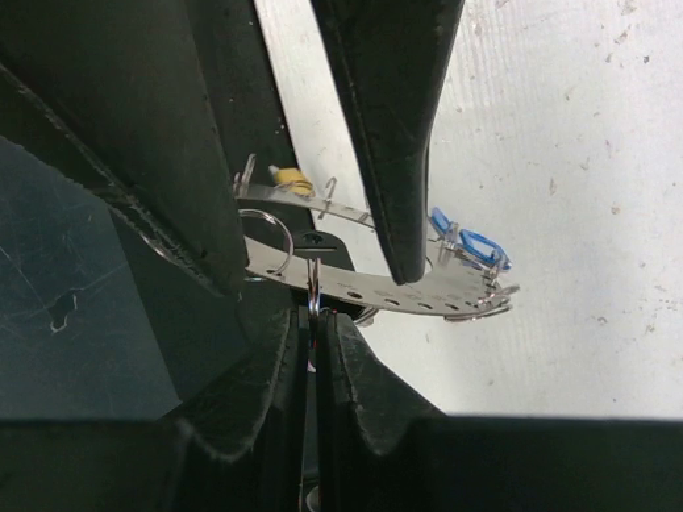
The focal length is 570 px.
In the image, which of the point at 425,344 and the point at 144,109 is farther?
the point at 425,344

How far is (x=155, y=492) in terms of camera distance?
0.127 feet

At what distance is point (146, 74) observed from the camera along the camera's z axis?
0.095 metres

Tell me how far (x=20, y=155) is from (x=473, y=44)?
304 millimetres

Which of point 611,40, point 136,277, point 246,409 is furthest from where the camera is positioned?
point 136,277

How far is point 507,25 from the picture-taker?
1.129 feet

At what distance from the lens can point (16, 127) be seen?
7.9 centimetres

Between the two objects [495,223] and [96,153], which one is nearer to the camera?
[96,153]

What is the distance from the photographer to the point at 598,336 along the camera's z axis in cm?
40.7

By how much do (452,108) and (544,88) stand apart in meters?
0.057

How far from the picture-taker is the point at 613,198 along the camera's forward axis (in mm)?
376

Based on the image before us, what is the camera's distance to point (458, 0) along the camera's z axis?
0.062 m

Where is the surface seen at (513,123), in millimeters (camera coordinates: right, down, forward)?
(108, -84, 362)

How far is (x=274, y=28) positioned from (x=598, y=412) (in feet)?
1.154

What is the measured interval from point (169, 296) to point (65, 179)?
0.349 ft

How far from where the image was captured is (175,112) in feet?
0.339

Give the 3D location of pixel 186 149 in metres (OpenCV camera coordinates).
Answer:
(-0.029, -0.020, 0.106)

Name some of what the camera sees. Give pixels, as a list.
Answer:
- keyring [315,284]
